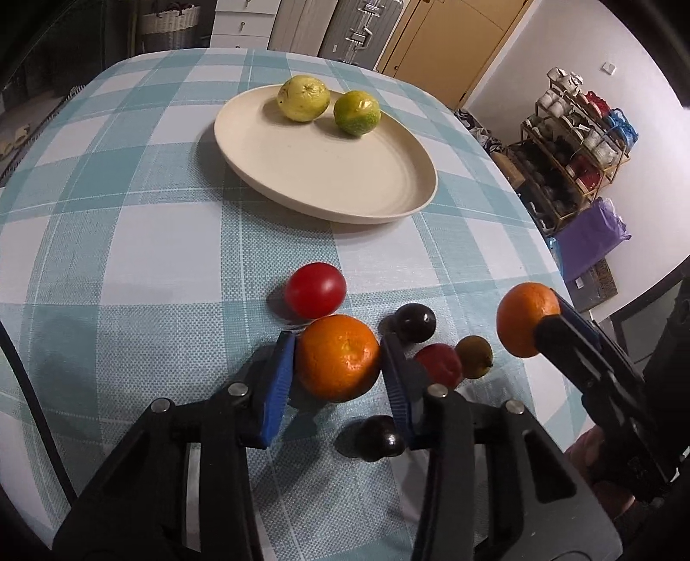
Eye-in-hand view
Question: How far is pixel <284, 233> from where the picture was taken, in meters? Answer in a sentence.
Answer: The estimated depth of pixel <284, 233> from the camera is 0.169 m.

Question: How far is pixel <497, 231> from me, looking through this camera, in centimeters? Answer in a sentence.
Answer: Measured from the camera, pixel <497, 231> is 26.7 cm away.

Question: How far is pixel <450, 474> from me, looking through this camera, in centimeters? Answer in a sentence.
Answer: Pixel <450, 474> lies at roughly 4.5 cm from the camera.

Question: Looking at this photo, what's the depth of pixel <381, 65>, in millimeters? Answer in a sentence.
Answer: Pixel <381, 65> is at a depth of 1656 mm.

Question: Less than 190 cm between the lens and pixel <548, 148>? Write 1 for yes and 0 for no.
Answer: 1

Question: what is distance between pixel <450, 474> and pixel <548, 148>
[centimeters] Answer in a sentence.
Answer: Pixel <450, 474> and pixel <548, 148> sit about 184.6 cm from each other.

